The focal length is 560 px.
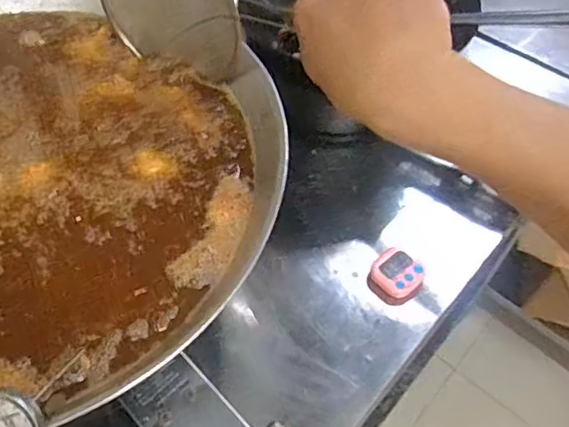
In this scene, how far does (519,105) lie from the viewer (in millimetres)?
284

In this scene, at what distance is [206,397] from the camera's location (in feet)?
2.015

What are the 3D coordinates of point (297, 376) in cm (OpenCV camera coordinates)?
(1.1, 20.1, 72.8)

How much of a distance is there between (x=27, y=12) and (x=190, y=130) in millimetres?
294

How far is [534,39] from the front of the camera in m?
1.135

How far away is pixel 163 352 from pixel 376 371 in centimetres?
37.7

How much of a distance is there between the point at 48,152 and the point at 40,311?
0.169 meters

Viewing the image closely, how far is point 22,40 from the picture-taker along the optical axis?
62.5 centimetres

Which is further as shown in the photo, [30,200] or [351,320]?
[351,320]

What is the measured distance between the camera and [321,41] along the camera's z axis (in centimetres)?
32.8

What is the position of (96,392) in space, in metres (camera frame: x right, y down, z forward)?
(-0.136, 0.127, 0.399)

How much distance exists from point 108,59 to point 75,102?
0.274 feet

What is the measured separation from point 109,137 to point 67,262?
144 mm

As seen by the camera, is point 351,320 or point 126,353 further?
point 351,320

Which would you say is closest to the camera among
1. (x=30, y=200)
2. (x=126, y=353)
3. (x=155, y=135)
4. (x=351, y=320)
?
(x=126, y=353)

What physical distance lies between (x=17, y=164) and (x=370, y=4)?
1.237 ft

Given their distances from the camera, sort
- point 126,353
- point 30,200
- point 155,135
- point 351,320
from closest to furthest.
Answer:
point 126,353, point 30,200, point 155,135, point 351,320

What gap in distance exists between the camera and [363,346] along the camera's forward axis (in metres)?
0.748

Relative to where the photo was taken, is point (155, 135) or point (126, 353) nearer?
point (126, 353)

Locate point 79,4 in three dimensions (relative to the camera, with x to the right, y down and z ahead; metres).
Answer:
(-0.267, -0.272, 0.681)

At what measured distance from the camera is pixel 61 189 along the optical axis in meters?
0.508

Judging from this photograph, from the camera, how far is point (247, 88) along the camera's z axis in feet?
1.902

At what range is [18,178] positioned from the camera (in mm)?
508
